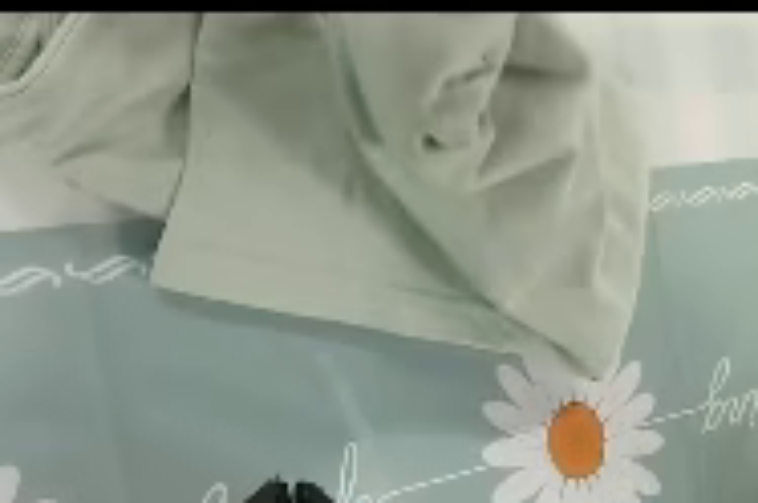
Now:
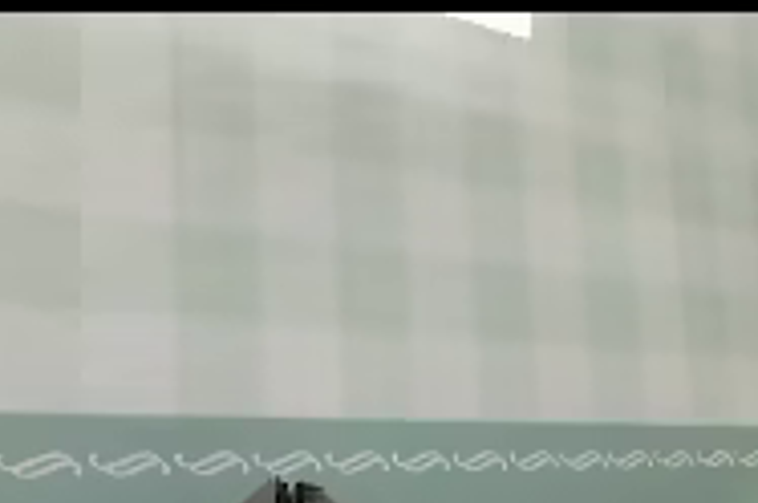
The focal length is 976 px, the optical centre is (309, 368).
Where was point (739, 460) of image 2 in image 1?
[685, 199]
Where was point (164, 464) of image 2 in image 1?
[58, 275]
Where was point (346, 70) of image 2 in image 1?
out of view
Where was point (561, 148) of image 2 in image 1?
out of view
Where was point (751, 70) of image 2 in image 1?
out of view
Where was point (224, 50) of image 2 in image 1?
out of view
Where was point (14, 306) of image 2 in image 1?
out of view
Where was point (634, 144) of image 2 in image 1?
out of view
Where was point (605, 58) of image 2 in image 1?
out of view
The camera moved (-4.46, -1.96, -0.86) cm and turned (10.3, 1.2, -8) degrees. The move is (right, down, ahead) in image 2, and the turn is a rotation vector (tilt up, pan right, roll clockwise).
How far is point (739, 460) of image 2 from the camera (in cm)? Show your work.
In image 1: (685, 199)
Lens distortion: small
With the camera's turn undone = (685, 199) rotated by (-10.3, -1.2, 8) degrees = (665, 428)
Shift in x = 665 − 739 = -74 px
Pixels from centre = 665 − 309 = 356 px
Depth = (focal length × move right − pixels from centre × move ahead) / shift = (976 × (-4.46) − 356 × (-0.86)) / (-74) = (-4352.96 − (-306.16)) / (-74) = -4046.8 / (-74) = 54.7 cm
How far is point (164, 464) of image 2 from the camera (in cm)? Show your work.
In image 1: (58, 275)
Lens distortion: small
With the camera's turn undone = (58, 275) rotated by (-10.3, -1.2, 8) degrees = (40, 415)
Shift in x = 40 − 164 = -124 px
Pixels from centre = 40 − 309 = -269 px
Depth = (focal length × move right − pixels from centre × move ahead) / shift = (976 × (-4.46) − (-269) × (-0.86)) / (-124) = (-4352.96 − 231.34) / (-124) = -4584.3 / (-124) = 37.0 cm
